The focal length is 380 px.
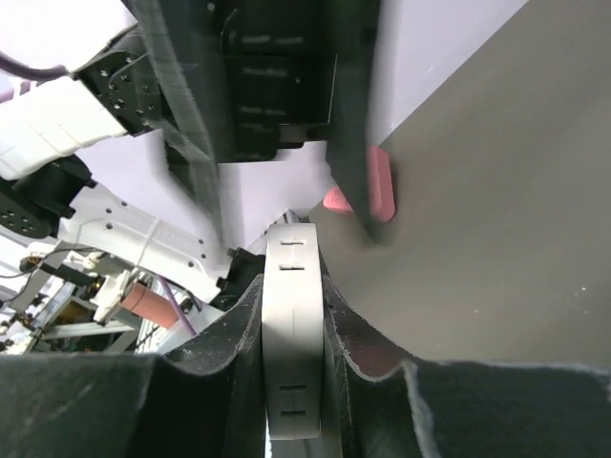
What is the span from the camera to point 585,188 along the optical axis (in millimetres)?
362

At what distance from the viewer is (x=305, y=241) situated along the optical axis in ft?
0.404

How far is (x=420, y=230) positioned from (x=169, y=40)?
42.5cm

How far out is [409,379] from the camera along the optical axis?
3.3cm

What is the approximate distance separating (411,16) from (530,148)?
14.60 inches

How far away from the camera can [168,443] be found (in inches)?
1.18

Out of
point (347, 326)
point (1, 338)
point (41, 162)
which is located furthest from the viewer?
point (1, 338)

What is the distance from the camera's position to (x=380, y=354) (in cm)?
7.6

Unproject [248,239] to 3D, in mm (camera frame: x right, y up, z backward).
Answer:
(-129, -16, -854)

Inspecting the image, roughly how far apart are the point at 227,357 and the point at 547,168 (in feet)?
1.464

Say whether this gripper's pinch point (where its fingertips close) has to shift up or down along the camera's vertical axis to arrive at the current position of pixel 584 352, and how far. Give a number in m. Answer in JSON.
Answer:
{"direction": "down", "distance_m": 0.074}

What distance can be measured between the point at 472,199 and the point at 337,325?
421mm

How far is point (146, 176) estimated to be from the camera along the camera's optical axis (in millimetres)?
731

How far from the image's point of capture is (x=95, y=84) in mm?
264

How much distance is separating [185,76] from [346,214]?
0.531 m

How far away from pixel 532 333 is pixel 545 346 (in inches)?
0.64

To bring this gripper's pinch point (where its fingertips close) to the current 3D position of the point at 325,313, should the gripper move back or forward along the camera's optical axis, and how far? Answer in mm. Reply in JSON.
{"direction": "back", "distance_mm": 46}

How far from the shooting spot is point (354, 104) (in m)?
0.143

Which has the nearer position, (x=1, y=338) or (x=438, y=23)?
(x=438, y=23)

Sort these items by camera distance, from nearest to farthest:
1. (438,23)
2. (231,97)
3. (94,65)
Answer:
(231,97), (94,65), (438,23)

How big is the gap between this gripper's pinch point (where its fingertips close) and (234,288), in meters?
0.345

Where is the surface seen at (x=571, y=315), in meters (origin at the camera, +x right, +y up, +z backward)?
(0.223, -0.070, -0.310)

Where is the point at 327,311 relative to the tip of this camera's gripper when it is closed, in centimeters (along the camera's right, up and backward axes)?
(1.0, -0.2, 4.5)

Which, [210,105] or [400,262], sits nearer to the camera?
[210,105]

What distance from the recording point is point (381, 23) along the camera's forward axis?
14.6 centimetres

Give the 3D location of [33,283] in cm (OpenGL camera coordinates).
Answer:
(-54.1, -10.3, -73.7)

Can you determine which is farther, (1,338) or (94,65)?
(1,338)
